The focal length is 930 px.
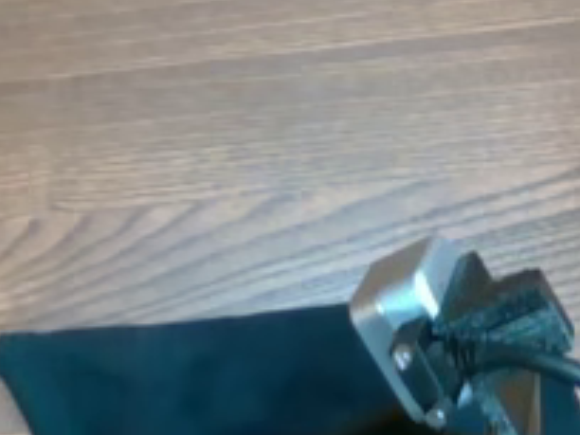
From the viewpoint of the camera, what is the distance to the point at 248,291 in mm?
515

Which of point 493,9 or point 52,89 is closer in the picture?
point 52,89

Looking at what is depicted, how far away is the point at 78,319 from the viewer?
500 mm

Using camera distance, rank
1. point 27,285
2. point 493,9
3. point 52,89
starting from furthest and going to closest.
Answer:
1. point 493,9
2. point 52,89
3. point 27,285

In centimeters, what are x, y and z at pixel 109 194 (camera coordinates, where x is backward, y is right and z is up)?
(-52.9, -10.5, 1.2)

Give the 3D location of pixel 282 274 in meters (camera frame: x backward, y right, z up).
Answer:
(-0.520, -0.005, -0.033)

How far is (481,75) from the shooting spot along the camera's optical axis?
1.897ft

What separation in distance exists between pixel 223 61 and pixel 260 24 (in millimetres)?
35

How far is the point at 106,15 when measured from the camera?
0.57m

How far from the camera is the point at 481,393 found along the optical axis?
247 millimetres

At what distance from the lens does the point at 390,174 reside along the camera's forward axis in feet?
1.80

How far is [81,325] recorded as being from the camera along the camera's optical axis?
1.636 ft

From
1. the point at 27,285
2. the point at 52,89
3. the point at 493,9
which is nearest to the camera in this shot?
the point at 27,285

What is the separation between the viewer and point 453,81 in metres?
0.57

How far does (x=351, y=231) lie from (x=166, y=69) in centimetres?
14.9

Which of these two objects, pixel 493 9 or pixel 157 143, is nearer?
pixel 157 143

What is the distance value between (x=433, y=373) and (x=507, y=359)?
2.1 centimetres

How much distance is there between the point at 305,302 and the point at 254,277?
3.2cm

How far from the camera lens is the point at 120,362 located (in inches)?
19.07

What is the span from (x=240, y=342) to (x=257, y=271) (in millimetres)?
44

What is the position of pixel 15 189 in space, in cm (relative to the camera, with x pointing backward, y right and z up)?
(-52.5, -15.9, 1.6)

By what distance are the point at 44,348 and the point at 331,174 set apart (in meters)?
0.19
